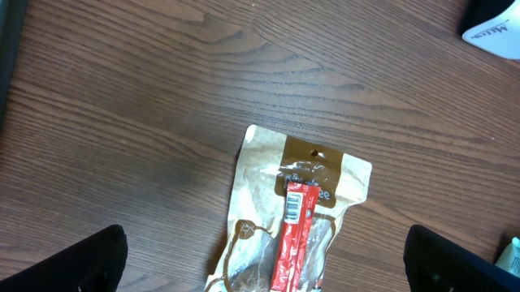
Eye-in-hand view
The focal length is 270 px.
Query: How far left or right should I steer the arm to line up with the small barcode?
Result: right 3.3 centimetres
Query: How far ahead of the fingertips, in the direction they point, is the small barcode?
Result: 14.1 centimetres
